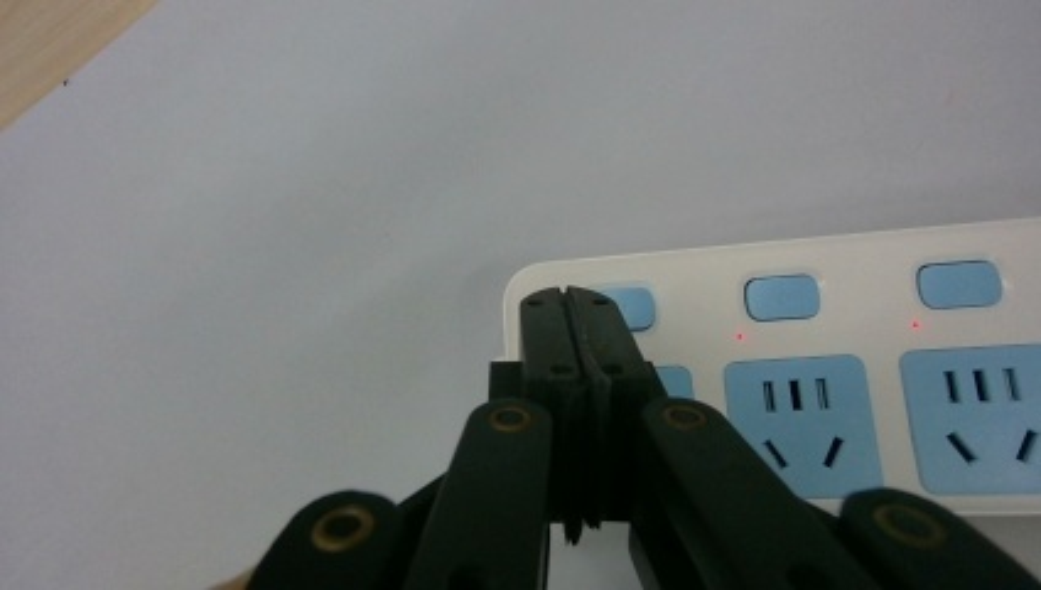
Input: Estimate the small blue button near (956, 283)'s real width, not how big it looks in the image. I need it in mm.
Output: 11 mm
